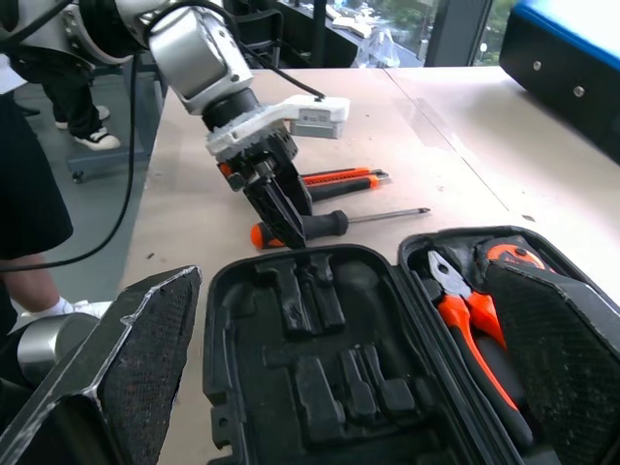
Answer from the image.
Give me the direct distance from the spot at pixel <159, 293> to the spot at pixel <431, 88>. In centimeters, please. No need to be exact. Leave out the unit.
64
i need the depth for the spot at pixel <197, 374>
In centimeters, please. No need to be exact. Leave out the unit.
26
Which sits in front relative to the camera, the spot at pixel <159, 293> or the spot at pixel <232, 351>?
spot at pixel <159, 293>
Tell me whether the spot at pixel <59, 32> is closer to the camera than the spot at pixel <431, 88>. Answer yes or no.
yes
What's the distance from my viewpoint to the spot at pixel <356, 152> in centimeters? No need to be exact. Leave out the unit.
46
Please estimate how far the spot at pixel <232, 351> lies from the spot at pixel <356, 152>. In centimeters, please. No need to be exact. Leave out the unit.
29
